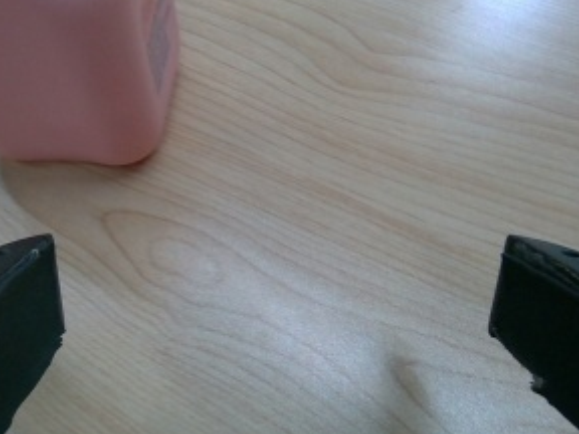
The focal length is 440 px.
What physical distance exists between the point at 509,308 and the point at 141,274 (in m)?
0.095

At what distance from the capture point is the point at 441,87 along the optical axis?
0.179m

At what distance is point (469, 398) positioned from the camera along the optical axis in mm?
120

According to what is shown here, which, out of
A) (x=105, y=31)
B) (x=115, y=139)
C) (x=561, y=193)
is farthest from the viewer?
(x=561, y=193)

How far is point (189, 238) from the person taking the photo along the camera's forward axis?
13.6 cm

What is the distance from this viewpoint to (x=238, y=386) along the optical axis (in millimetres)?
115

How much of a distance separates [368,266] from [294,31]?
0.112 m

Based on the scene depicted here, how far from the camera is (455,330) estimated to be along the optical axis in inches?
5.08

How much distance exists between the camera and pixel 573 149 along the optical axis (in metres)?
0.168

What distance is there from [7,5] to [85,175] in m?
0.065

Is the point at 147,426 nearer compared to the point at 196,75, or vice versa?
the point at 147,426

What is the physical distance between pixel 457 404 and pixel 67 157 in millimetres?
138

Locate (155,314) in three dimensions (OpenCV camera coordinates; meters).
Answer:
(-0.039, 0.028, 0.122)

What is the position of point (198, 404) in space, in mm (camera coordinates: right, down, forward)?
(-24, 49, 111)

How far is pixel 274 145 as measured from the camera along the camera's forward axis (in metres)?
0.158

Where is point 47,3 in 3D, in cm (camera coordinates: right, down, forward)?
(-5.3, -4.7, 9.0)

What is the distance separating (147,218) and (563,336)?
0.111 metres

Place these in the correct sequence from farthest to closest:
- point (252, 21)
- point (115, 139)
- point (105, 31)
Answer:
1. point (252, 21)
2. point (115, 139)
3. point (105, 31)

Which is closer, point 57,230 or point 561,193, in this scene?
point 57,230

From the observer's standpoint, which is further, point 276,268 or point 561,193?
point 561,193

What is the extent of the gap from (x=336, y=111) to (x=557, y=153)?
0.258 feet

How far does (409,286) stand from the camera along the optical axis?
135 mm

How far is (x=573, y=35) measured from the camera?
20.2cm
